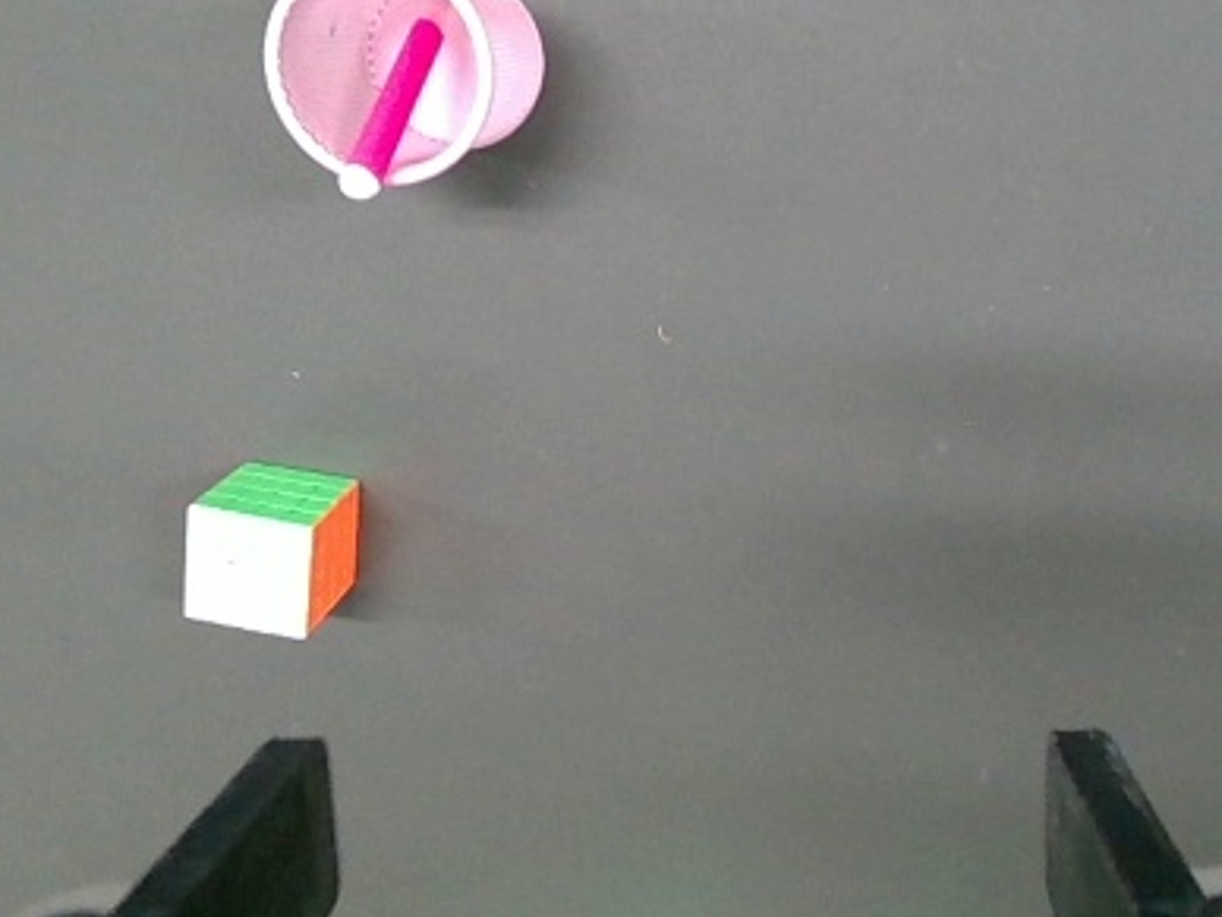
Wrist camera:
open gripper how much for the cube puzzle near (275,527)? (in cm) roughly 8.3cm
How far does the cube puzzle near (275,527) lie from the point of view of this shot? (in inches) Close to 22.3in.
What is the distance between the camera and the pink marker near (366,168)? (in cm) I'd estimate 46.3cm.
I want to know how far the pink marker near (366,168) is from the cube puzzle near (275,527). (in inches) Roughly 7.8in.
